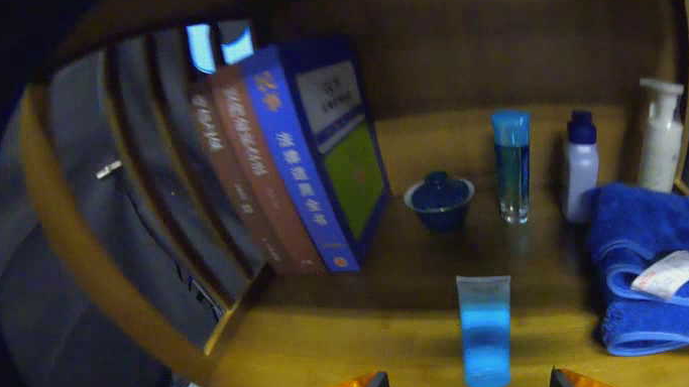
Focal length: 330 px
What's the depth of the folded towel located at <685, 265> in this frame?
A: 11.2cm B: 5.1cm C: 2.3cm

A

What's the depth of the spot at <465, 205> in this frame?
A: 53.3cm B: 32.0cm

B

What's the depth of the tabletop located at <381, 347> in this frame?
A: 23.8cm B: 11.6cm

A

